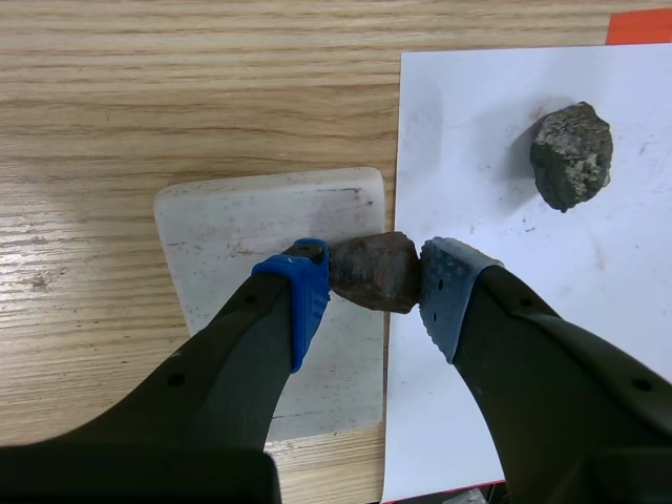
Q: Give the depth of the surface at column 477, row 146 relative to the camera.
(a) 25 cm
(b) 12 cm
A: b
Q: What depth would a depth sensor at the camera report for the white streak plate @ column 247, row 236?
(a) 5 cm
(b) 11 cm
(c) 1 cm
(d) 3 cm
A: b
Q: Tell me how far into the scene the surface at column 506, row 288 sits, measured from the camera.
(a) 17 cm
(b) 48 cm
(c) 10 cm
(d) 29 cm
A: c
